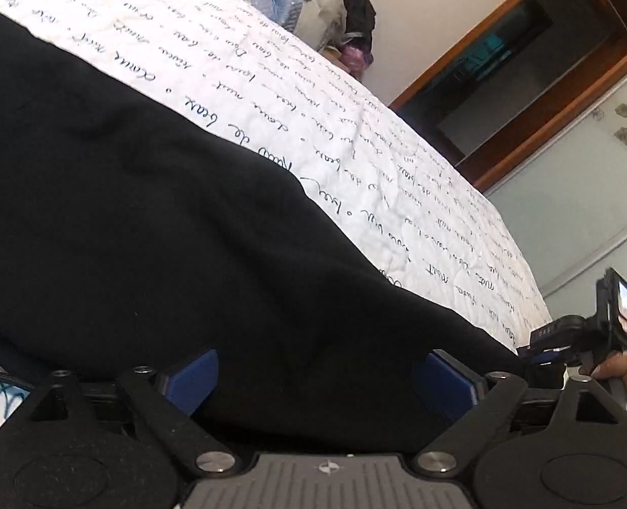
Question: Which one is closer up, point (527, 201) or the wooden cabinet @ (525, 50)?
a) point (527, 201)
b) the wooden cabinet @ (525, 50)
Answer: a

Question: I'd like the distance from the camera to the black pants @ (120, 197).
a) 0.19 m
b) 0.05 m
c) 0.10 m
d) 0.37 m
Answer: a

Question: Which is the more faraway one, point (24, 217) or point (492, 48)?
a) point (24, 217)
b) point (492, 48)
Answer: b

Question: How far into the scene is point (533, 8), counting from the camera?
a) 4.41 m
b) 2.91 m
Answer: b

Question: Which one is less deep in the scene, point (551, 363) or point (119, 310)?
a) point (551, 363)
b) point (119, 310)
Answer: b

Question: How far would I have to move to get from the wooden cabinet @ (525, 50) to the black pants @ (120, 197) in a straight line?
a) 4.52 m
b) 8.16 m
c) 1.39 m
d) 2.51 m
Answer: a

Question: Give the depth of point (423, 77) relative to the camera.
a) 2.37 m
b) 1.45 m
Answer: a

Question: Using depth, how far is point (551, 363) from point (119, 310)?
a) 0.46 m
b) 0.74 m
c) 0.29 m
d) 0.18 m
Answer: a

